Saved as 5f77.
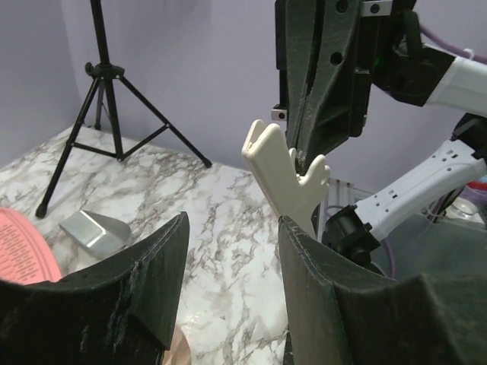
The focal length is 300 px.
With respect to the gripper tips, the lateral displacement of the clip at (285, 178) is 2.6 cm right.
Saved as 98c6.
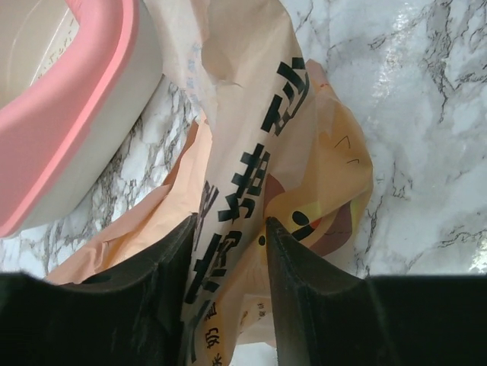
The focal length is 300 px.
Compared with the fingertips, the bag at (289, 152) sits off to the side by 2.5 cm right.
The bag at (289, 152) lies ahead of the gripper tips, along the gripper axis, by 1.3 cm.
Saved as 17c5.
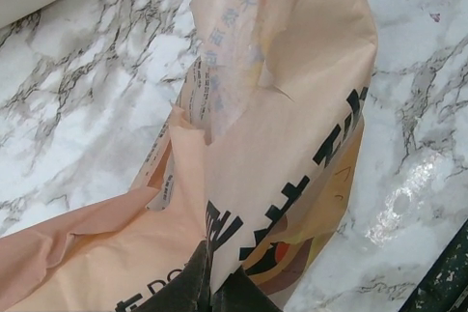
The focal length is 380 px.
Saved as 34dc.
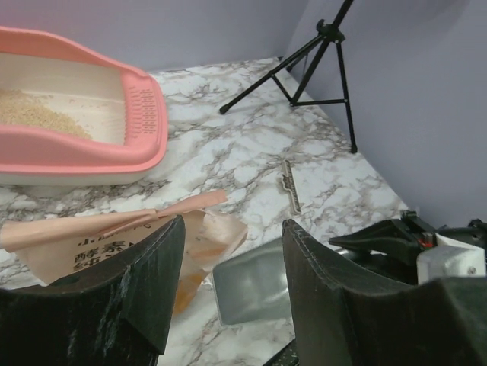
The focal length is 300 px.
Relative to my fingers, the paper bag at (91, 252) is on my left.
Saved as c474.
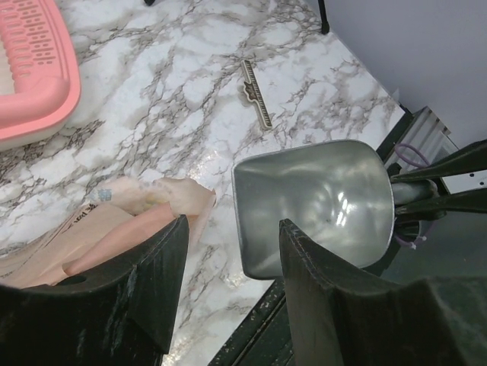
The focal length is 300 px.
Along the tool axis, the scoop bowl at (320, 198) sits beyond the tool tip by 4.6 cm.
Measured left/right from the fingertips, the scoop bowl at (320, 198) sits 5.8 cm right.
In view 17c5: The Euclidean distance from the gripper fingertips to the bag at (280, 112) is 6.8 cm.
